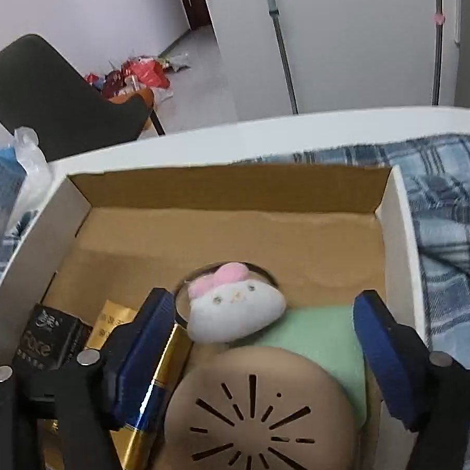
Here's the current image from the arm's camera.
1. Against the tan round disc as a reference, what is the depth of the cardboard box at x=330, y=230 relative to the camera? Answer farther or closer.
Farther.
2. If the cardboard box at x=330, y=230 were picked up and set down at the small pink-white plush toy, which way would it have moved across the image: left or right?
Left.
3. Is the cardboard box at x=330, y=230 positioned on the right or on the left of the tan round disc, as seen in the image?
Right.
4. vertically in the picture, does the cardboard box at x=330, y=230 go down or up to reach the small pink-white plush toy?
Down.
5. Would the small pink-white plush toy turn out too wide for fingers spreading to 6 centimetres? Return a boolean.
False
